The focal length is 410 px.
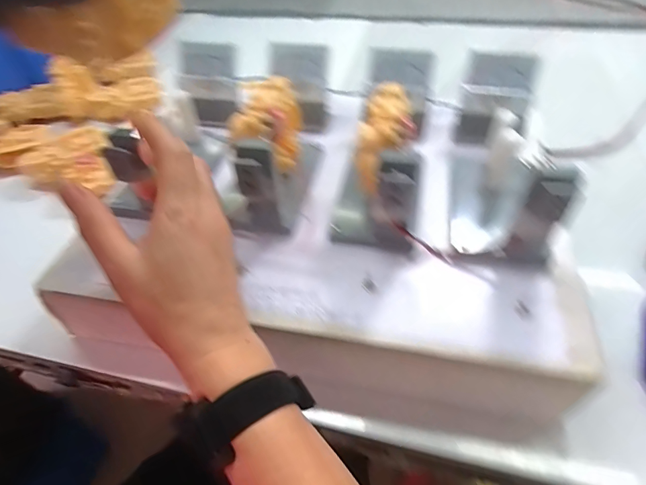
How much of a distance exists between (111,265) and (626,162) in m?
0.556

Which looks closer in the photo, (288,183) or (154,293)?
(154,293)

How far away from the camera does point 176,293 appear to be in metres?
0.224

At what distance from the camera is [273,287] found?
0.963ft

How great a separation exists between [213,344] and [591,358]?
0.747ft

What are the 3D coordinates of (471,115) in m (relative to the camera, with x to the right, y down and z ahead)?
(0.143, -0.121, 0.392)

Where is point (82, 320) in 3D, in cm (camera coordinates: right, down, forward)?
(-19.0, 6.2, 32.3)

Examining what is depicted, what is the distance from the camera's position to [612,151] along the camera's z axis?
494 mm

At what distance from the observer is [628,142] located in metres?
0.504

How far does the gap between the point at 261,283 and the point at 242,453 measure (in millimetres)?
123

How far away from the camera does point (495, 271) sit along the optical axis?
0.297 m

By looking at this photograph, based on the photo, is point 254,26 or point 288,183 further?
point 254,26

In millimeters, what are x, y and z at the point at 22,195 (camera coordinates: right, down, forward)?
(-349, -54, 474)

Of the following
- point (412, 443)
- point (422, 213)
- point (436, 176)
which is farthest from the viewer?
point (436, 176)

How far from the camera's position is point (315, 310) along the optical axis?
27.8cm

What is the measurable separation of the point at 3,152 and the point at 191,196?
399mm

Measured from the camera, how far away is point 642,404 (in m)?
0.295

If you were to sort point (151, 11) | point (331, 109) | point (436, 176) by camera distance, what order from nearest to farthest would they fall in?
point (151, 11)
point (436, 176)
point (331, 109)

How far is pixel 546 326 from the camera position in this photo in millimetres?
264

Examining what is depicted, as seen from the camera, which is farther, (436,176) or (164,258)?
(436,176)

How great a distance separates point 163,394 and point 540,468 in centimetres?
28.0

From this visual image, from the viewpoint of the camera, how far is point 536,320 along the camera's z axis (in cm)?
26.7

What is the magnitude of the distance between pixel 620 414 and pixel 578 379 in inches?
3.32
